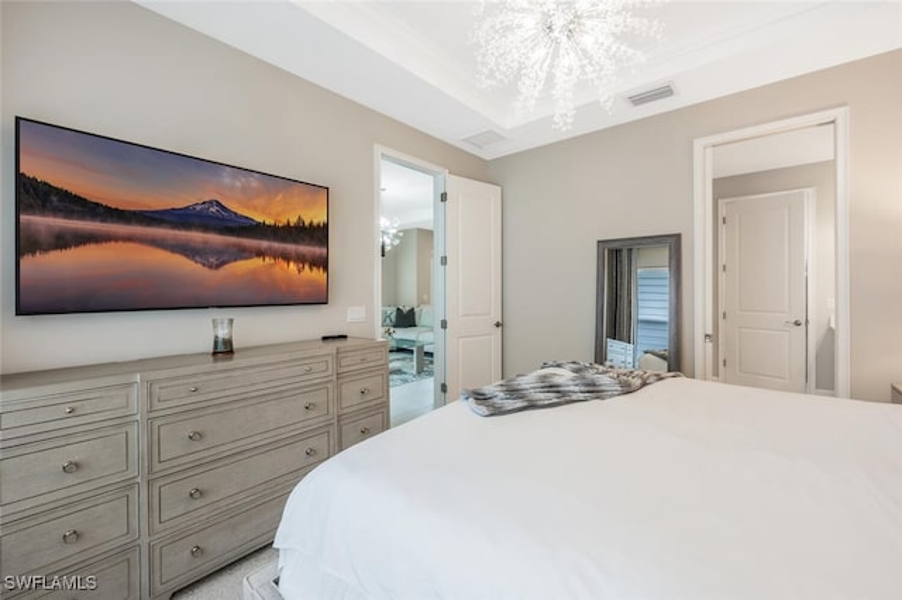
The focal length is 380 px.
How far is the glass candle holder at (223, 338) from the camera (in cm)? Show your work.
Endpoints: (222, 317), (223, 354)
Physical span ≈ 19.3 cm
Apparent span = √((223 - 222)² + (354 - 317)²) = 37 px
Distance from the camera = focal length × physical span / apparent span = 380 × 19.3 / 37 = 198.2 cm
